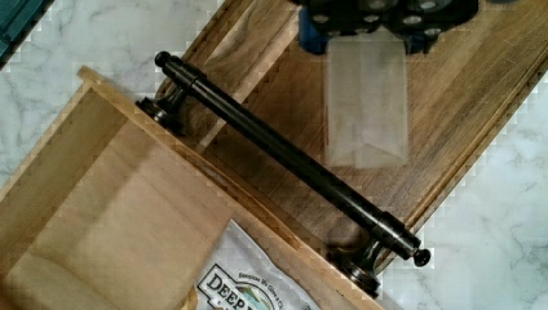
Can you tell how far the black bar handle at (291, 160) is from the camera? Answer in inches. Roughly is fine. 14
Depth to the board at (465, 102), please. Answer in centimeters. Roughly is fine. 40
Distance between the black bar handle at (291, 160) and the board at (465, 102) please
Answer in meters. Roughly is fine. 0.19
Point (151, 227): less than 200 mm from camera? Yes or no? No.
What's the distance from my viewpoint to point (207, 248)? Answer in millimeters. 411
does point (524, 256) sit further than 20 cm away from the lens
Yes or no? Yes.
